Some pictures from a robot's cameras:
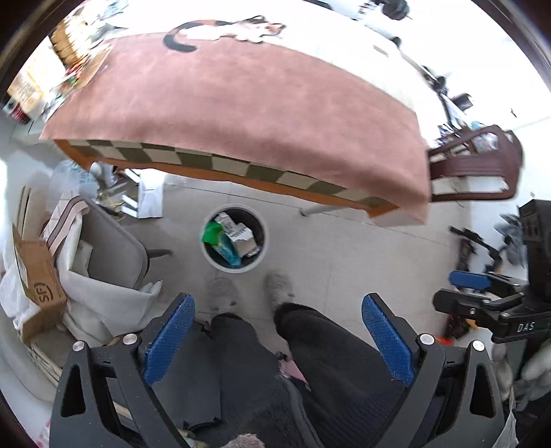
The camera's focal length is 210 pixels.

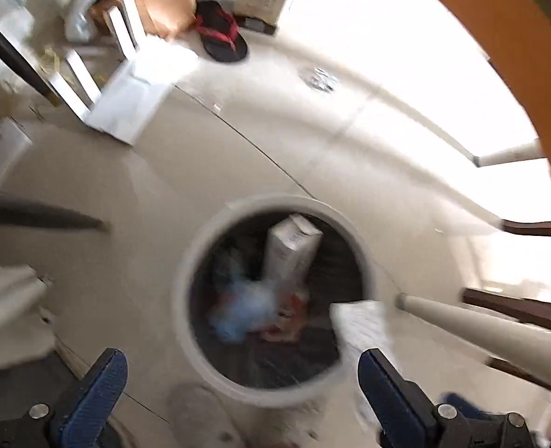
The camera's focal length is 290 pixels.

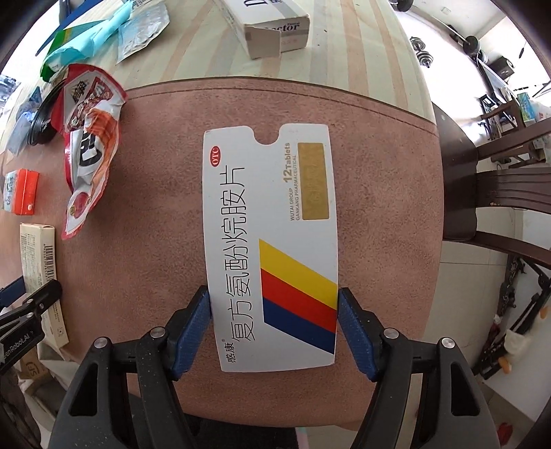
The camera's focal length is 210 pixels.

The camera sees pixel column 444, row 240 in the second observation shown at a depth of 70.7cm.
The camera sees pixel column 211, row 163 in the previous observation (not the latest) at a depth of 59.1cm.
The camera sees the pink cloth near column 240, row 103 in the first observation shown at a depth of 30.6cm.
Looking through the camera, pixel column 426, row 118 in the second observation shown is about 72.5cm away.
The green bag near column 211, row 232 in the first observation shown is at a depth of 69.9cm.
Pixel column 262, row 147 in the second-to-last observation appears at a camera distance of 60.1cm.
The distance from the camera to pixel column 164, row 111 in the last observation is 11.0cm.
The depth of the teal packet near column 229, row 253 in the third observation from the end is 72.8cm.
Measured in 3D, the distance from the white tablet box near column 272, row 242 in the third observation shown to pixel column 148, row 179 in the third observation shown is 8.8cm.
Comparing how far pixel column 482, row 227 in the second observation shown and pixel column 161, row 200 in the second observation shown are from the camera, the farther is pixel column 482, row 227 in the second observation shown.
